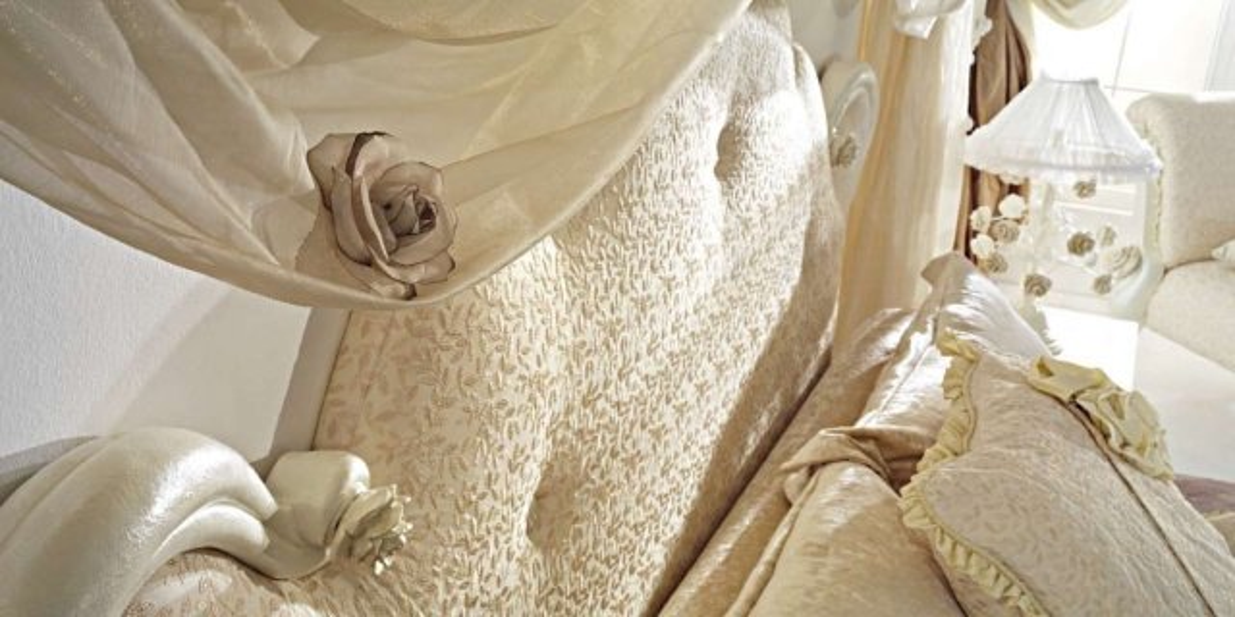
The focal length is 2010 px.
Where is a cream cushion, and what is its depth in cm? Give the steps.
Pixel: (927, 365)
Edge pixels: (882, 456), (987, 278)
Size in the image = sqrt((987 - 882)**2 + (456 - 278)**2) = 207 px
True size ~ 30.3 cm
Distance from the camera = focal length * true size / size in the image = 2010 * 30.3 / 207 = 294.2 cm
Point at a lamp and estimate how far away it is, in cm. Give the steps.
Pixel: (1058, 160)
Edge pixels: (1048, 342), (1066, 80)
Size in the image = sqrt((1066 - 1048)**2 + (342 - 80)**2) = 263 px
True size ~ 53.6 cm
Distance from the camera = focal length * true size / size in the image = 2010 * 53.6 / 263 = 409.6 cm
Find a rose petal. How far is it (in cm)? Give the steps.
Pixel: (346, 220)
Edge pixels: (334, 168), (357, 263)
Size in the image = sqrt((357 - 334)**2 + (263 - 168)**2) = 98 px
True size ~ 7.6 cm
Distance from the camera = focal length * true size / size in the image = 2010 * 7.6 / 98 = 155.9 cm
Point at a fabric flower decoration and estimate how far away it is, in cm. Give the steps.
Pixel: (384, 211)
Edge pixels: (338, 135), (429, 282)
Size in the image = sqrt((429 - 338)**2 + (282 - 135)**2) = 173 px
True size ~ 13.6 cm
Distance from the camera = focal length * true size / size in the image = 2010 * 13.6 / 173 = 158.0 cm
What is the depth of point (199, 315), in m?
1.746
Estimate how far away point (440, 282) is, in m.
1.617
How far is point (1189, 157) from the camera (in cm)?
488.2
